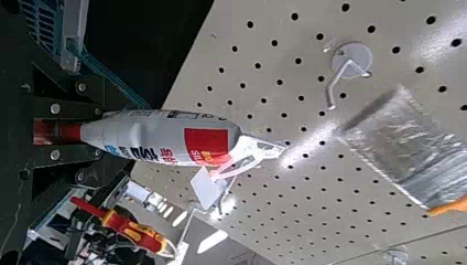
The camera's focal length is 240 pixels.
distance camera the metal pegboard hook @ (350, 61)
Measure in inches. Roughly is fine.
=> 8
